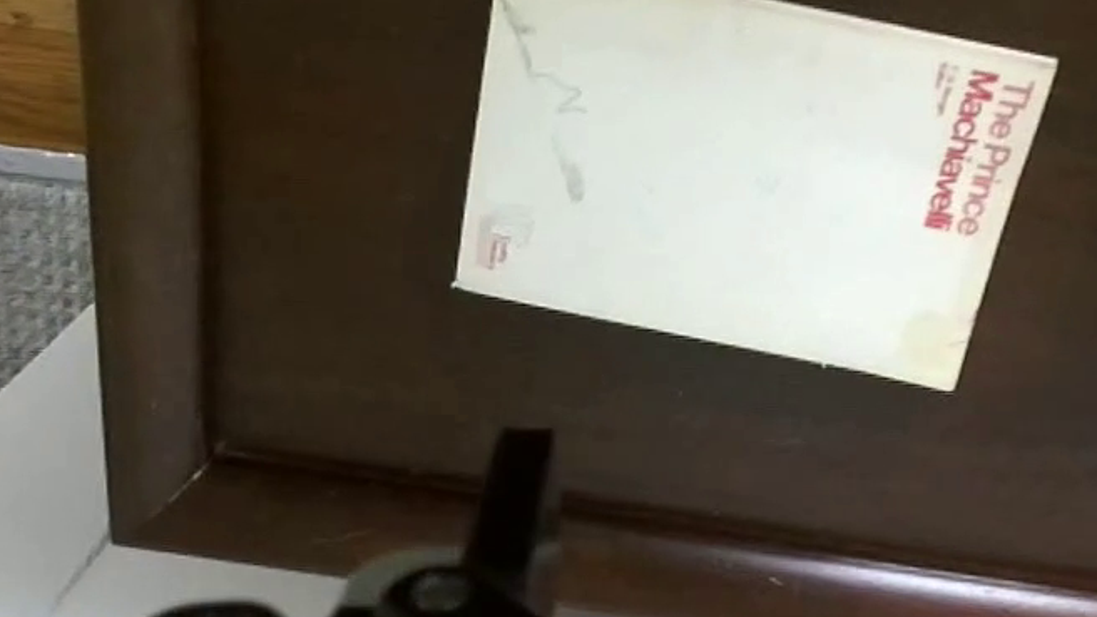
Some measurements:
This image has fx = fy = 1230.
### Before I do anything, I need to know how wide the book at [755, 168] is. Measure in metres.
Roughly 0.128m.

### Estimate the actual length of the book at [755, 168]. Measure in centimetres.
Around 19.0cm long.

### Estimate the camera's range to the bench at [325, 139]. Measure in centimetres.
About 43.6cm.

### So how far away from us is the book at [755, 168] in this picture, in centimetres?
Roughly 43.2cm.

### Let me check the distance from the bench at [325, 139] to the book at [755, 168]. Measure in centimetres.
Straight line: 15.3cm.

